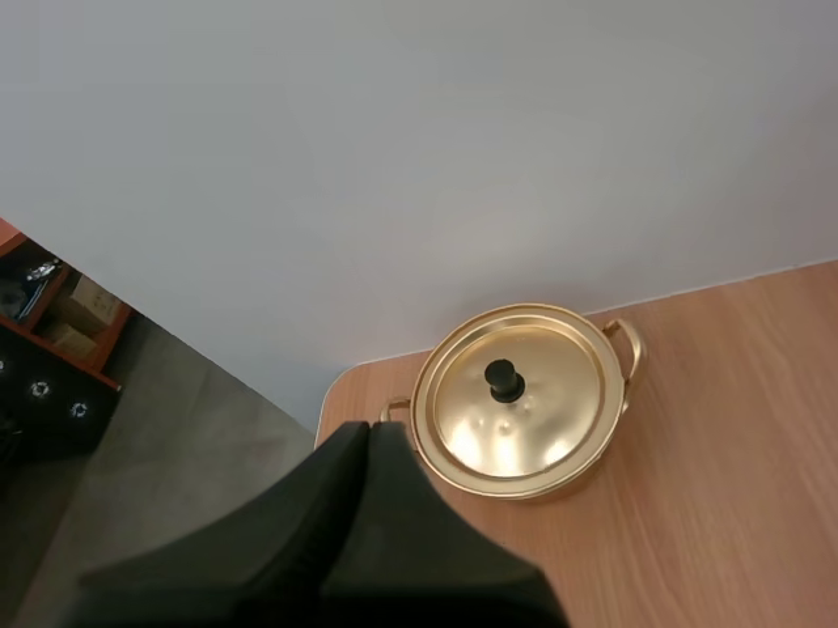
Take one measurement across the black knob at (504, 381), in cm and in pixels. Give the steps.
Real size ≈ 3.4 cm
Edge pixels: (495, 362), (514, 400)
Size in pixels = √((514 - 495)² + (400 - 362)²) = 42 px
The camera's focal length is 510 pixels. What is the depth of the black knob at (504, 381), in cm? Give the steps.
Depth = focal length × real size / size in pixels = 510 × 3.4 / 42 = 41.3 cm
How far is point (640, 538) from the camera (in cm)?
36.9
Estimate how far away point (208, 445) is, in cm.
162.6
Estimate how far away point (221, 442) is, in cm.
161.2
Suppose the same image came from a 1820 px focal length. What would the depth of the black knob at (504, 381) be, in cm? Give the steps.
Depth = focal length × real size / size in pixels = 1820 × 3.4 / 42 = 147.3 cm
